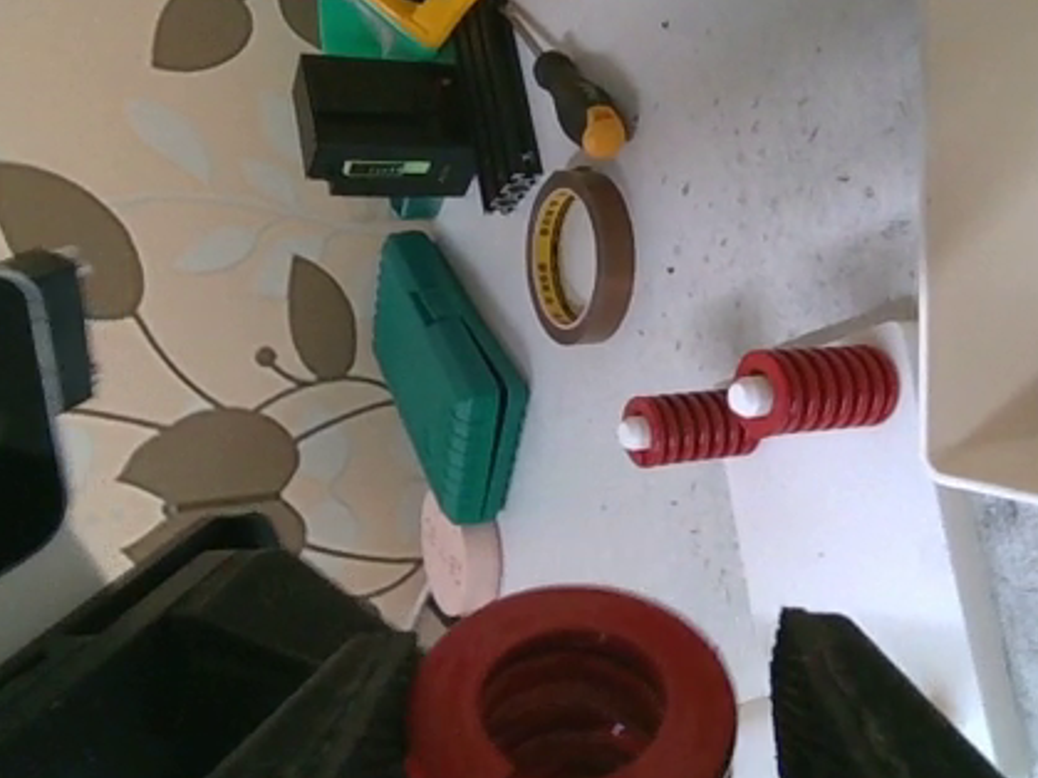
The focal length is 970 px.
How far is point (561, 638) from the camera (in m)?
0.092
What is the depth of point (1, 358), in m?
0.111
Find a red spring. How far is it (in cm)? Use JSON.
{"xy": [571, 709], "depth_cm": 9.5}
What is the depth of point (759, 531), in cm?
40.9
